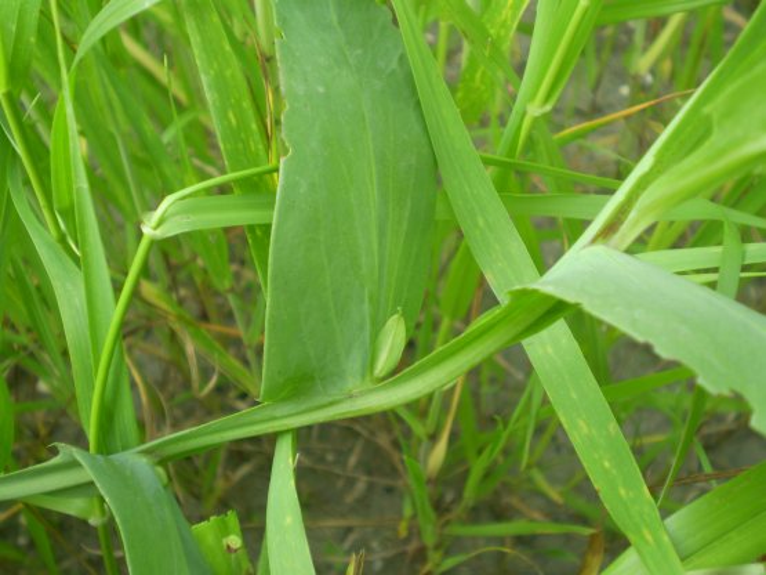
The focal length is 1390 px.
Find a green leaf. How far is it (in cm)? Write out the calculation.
Pixel: (98, 292)
Edges: (57, 18), (119, 449)
Span in the image = sqrt((119 - 57)**2 + (449 - 18)**2) = 435 px
True span ~ 9.4 cm
Depth = focal length * true span / span in the image = 1390 * 9.4 / 435 = 30.0 cm
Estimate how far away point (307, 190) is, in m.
0.274
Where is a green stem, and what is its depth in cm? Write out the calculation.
Pixel: (113, 343)
Edges: (91, 451), (144, 235)
Span in the image = sqrt((144 - 91)**2 + (451 - 235)**2) = 222 px
True span ~ 4.6 cm
Depth = focal length * true span / span in the image = 1390 * 4.6 / 222 = 28.8 cm
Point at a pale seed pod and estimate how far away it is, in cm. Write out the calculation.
Pixel: (389, 346)
Edges: (378, 378), (400, 310)
Span in the image = sqrt((400 - 378)**2 + (378 - 310)**2) = 71 px
True span ~ 1.5 cm
Depth = focal length * true span / span in the image = 1390 * 1.5 / 71 = 29.4 cm
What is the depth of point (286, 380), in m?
0.282
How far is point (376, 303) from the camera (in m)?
0.291
